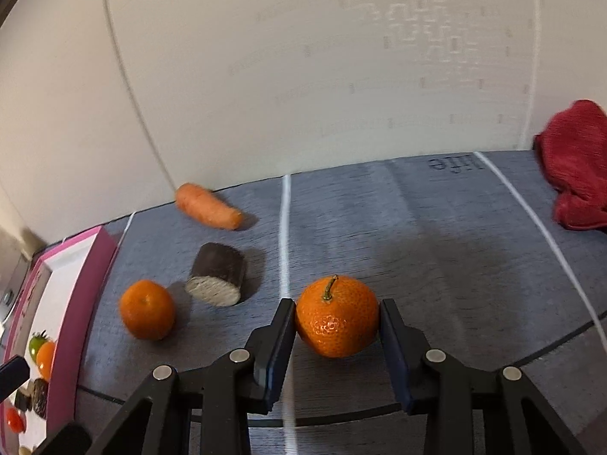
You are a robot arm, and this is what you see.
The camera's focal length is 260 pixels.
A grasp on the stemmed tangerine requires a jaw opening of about 4 cm.
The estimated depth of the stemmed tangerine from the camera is 10 cm.
